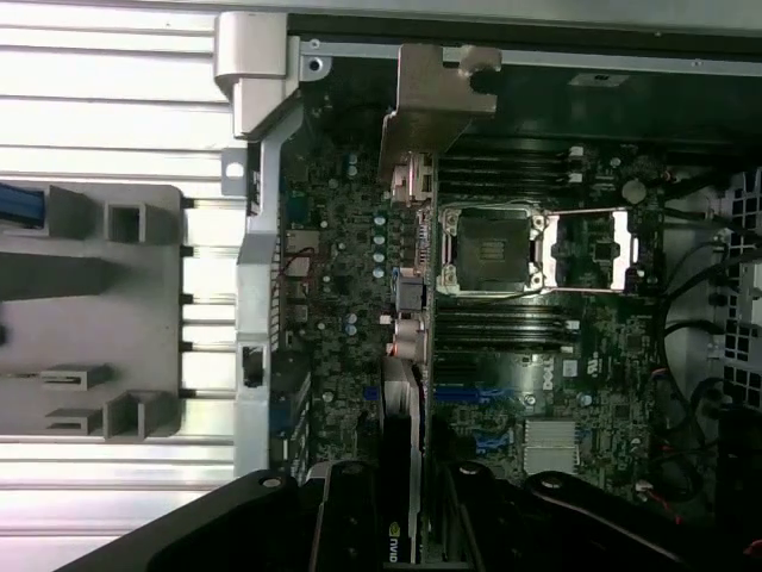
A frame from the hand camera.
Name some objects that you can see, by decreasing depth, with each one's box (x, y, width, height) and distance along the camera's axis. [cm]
1. black cable: [663, 319, 62, 17]; 39.6 cm
2. black cable: [689, 377, 36, 38]; 39.6 cm
3. black cable: [663, 163, 82, 38]; 39.3 cm
4. green motherboard: [282, 122, 385, 375]; 38.2 cm
5. black cable: [649, 440, 69, 25]; 38.1 cm
6. silver heatsink: [524, 421, 53, 54]; 38.0 cm
7. black cable: [663, 372, 43, 75]; 37.9 cm
8. blue plastic part: [475, 433, 35, 21]; 37.7 cm
9. black cable: [649, 453, 56, 50]; 37.7 cm
10. CPU socket: [437, 203, 201, 95]; 37.6 cm
11. black cable: [663, 207, 99, 37]; 36.9 cm
12. blue plastic part: [286, 195, 25, 30]; 36.4 cm
13. blue plastic part: [269, 403, 23, 32]; 26.3 cm

